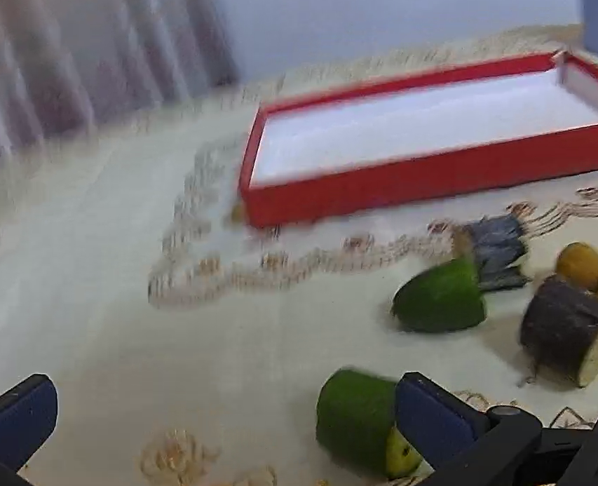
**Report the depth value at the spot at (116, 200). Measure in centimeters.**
45.7 cm

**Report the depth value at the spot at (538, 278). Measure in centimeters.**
24.7 cm

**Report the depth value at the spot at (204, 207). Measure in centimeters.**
40.3 cm

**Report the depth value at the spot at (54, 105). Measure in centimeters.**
98.4 cm

